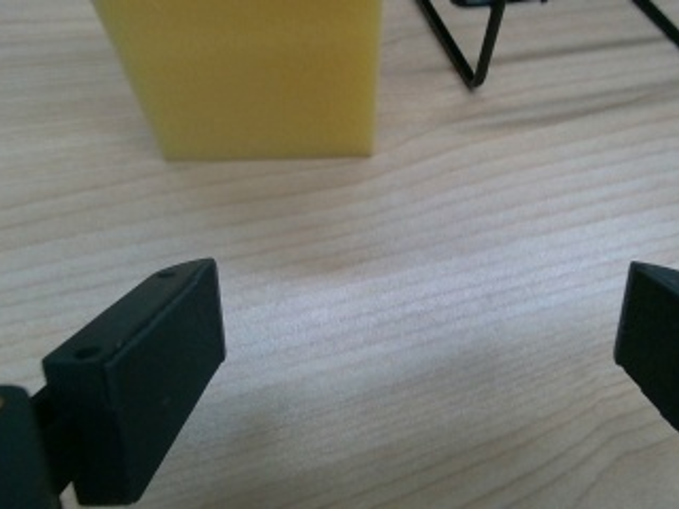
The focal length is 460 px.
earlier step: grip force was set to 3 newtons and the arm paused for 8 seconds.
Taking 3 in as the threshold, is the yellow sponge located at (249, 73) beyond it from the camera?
yes
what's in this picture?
a yellow block and part of a thin black frame sit on a light wooden surface, with two dark gripper fingers at the sides.
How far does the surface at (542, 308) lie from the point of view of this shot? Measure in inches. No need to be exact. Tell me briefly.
In camera coordinates, the surface at (542, 308) has a depth of 5 in.
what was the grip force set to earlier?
it was set to 3 newtons.
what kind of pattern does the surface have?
it has a wavy wood grain pattern.
